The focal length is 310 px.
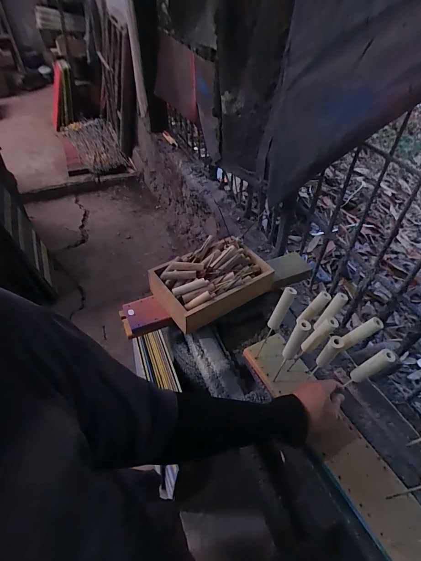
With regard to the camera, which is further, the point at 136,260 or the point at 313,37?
the point at 136,260

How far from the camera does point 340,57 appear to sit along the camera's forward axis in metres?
0.74

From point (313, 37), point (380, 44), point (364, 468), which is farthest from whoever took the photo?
point (313, 37)

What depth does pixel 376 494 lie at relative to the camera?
1.498 feet

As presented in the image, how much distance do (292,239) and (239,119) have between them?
111.1 centimetres

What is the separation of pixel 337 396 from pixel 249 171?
4.161 feet

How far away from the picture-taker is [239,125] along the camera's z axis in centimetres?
145.2

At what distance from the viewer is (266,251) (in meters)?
1.63

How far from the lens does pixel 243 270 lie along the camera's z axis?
2.537ft

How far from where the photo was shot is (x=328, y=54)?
30.84 inches

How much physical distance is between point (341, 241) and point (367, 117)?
156.4 cm

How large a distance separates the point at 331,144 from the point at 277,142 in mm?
300

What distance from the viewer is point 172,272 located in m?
0.77

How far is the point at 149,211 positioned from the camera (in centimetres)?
267.5

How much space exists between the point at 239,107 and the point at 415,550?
151.1 centimetres

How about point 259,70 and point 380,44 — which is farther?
point 259,70

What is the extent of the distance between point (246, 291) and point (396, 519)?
500 mm

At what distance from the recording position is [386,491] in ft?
1.51

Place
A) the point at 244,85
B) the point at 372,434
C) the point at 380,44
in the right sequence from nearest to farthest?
the point at 372,434
the point at 380,44
the point at 244,85

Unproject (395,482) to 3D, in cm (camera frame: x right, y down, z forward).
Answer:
(28.2, 30.9, 47.1)

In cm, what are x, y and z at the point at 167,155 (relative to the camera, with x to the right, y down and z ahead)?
(-34.5, -100.2, 246.0)

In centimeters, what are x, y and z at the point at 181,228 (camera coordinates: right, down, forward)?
(-22.0, -39.6, 233.2)

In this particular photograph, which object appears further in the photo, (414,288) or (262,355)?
(414,288)
